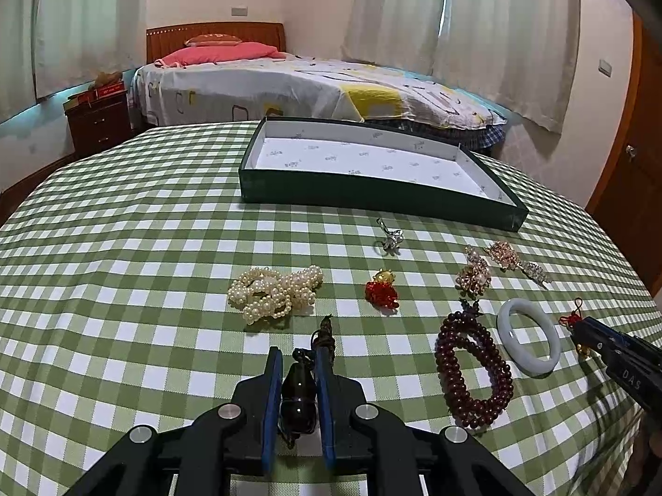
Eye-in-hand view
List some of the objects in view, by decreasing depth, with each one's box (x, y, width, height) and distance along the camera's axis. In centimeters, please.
1. red pillow: [154, 42, 131, 25]; 139.9 cm
2. brown wooden nightstand: [66, 92, 66, 67]; 136.9 cm
3. bed: [132, 22, 375, 128]; 60.0 cm
4. green white tray: [239, 117, 289, 115]; 33.7 cm
5. silver brooch: [376, 218, 28, 37]; 22.5 cm
6. pearl necklace: [227, 265, 96, 60]; 18.3 cm
7. red cord charm: [365, 270, 34, 40]; 18.3 cm
8. dark red bead bracelet: [435, 301, 79, 128]; 16.8 cm
9. white jade bangle: [497, 299, 64, 77]; 14.8 cm

